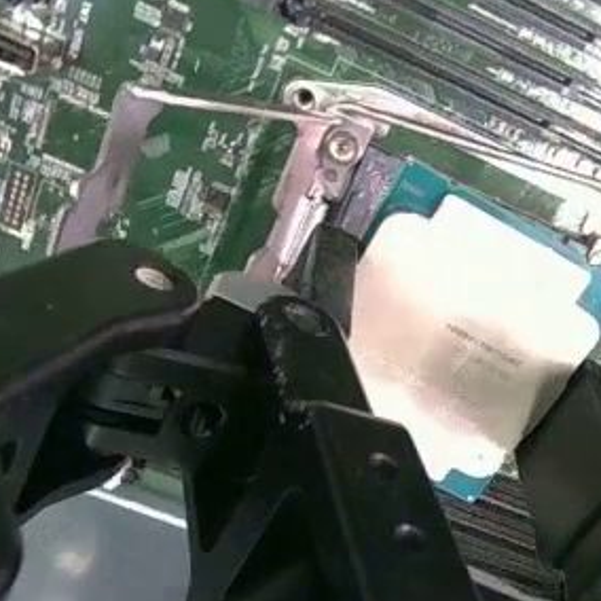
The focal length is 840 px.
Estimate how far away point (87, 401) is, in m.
0.101
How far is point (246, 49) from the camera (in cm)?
19.0
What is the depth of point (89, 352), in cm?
8.9
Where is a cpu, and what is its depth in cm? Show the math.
Location: (466, 352)
Endpoints: (362, 253), (553, 399)
Apparent span = √((553 − 362)² + (399 − 253)²) = 240 px
Actual span ≈ 4.3 cm
Distance from the camera = focal length × actual span / apparent span = 840 × 4.3 / 240 = 15.1 cm
